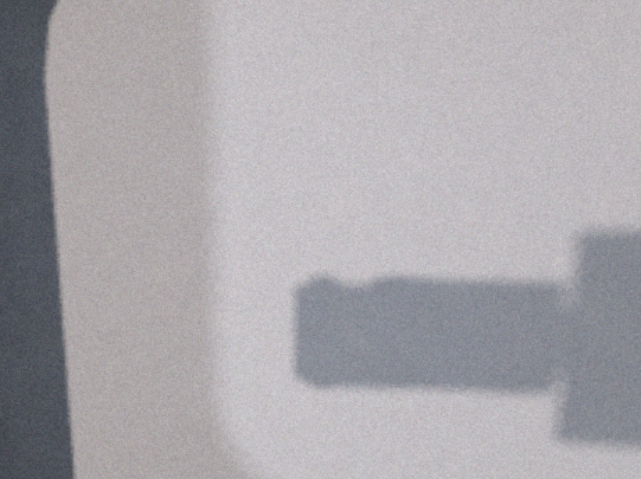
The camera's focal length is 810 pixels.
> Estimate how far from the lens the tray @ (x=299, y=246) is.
179 mm
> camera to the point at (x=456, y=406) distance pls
191 mm
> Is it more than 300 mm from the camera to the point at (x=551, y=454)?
Nope
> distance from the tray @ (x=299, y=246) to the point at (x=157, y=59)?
50 mm
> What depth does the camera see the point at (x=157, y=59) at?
167 mm
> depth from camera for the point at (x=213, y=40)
166 mm
